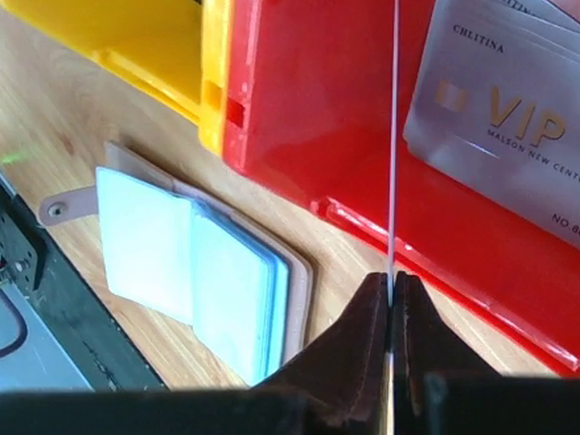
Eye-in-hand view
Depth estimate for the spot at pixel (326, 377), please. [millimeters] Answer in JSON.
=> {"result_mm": 79}
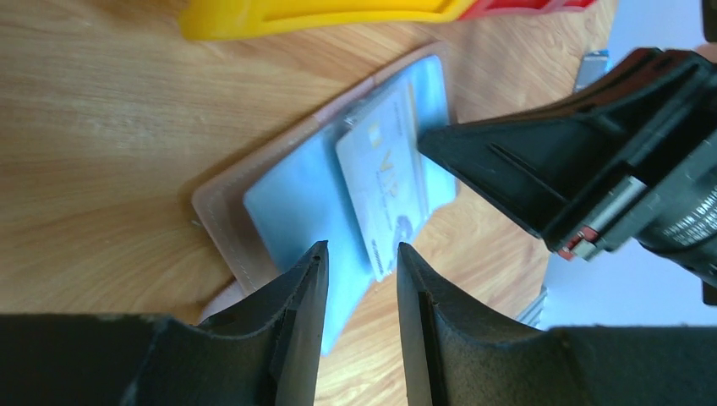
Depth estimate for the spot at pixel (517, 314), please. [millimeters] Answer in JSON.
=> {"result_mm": 569}
